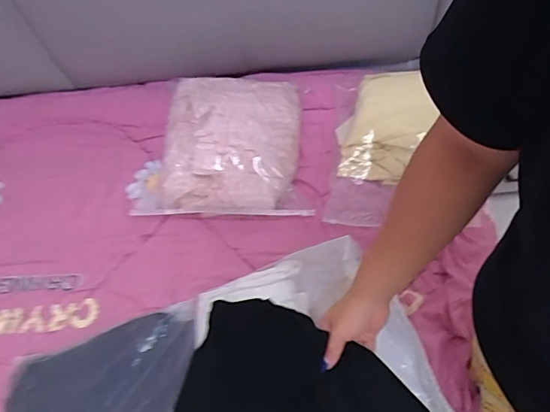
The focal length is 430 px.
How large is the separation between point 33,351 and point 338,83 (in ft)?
2.614

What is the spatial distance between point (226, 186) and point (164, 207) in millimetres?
127

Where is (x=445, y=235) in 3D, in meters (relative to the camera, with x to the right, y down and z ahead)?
(0.180, 0.031, 0.439)

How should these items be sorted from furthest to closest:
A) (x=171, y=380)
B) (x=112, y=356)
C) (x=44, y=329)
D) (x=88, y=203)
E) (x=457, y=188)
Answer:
(x=88, y=203) > (x=44, y=329) > (x=112, y=356) > (x=171, y=380) > (x=457, y=188)

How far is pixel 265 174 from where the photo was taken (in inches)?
31.78

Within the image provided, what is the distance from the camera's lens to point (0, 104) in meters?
1.092

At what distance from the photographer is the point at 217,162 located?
79.7 centimetres

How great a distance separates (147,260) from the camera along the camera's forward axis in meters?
0.838

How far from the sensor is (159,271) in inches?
32.33

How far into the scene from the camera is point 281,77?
102.5 centimetres

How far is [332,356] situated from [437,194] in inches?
9.53

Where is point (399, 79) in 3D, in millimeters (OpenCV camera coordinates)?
(247, -252, 835)

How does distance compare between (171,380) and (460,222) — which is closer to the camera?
(460,222)

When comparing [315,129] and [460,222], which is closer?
[460,222]

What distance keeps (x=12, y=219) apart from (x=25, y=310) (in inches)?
8.04

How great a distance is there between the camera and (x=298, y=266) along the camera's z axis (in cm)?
71.8

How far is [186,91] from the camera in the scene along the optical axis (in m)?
0.906

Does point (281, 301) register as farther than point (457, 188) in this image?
Yes

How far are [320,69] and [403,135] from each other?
0.956 ft

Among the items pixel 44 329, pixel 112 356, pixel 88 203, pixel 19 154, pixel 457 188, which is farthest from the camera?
pixel 19 154

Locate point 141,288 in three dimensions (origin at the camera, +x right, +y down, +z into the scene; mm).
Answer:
(-244, 152, 808)

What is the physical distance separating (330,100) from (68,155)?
59.0 cm

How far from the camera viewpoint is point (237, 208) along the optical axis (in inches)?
31.98
